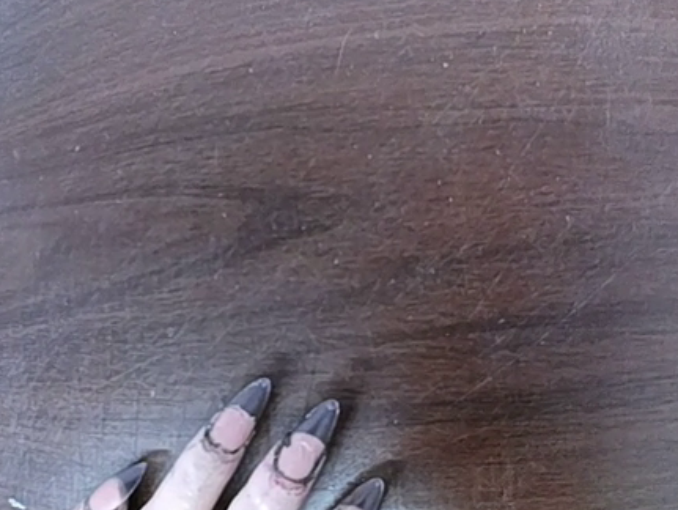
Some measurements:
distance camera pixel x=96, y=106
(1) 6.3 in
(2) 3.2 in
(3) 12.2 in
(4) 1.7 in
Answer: 1
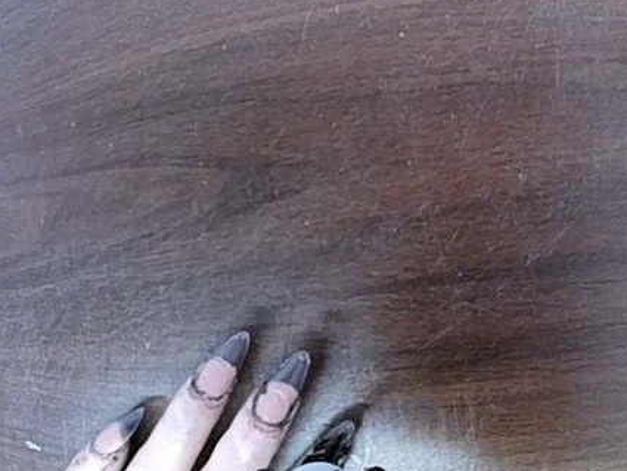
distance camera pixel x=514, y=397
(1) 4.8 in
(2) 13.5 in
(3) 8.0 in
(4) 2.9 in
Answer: 1
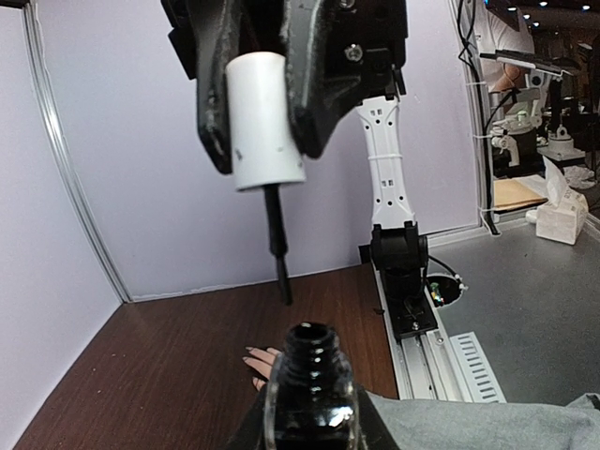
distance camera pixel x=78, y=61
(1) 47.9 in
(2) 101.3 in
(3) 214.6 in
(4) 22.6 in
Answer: 4
